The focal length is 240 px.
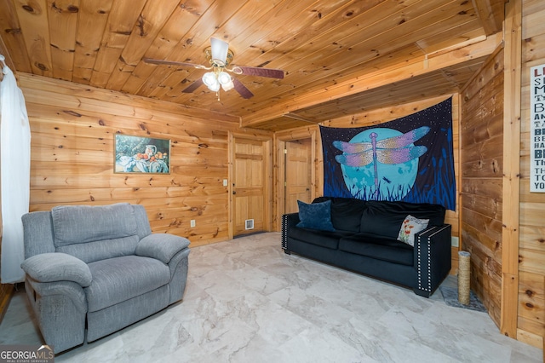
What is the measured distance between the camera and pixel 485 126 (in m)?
2.21

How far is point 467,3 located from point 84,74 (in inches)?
147

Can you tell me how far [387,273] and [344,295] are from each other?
58cm

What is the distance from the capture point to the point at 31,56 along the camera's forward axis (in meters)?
2.42

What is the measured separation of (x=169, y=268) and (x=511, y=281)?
2.67 m

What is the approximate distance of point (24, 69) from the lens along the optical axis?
2713 millimetres

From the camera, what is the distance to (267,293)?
98.0 inches

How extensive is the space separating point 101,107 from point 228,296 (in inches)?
118

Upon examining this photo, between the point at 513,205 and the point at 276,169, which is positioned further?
the point at 276,169

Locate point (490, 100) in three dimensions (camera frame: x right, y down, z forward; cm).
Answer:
(188, -70, 210)

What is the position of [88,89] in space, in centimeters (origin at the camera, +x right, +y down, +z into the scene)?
(-242, -122, 321)

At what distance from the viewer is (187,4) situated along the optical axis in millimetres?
1675

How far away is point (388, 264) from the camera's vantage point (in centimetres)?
265

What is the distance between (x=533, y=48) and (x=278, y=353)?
272 cm

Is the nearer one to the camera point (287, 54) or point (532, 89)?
point (532, 89)

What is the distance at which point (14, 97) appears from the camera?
2297 millimetres

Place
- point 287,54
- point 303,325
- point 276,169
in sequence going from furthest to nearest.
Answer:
1. point 276,169
2. point 287,54
3. point 303,325

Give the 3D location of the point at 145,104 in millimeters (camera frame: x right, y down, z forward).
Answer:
(-1916, -1160, 3658)

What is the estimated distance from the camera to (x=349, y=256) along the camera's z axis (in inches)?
117

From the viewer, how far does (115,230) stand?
7.61 feet

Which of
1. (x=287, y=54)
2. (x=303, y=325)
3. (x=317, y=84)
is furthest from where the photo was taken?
(x=317, y=84)

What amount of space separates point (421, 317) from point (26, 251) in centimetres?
325

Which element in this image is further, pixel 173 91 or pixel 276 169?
pixel 276 169
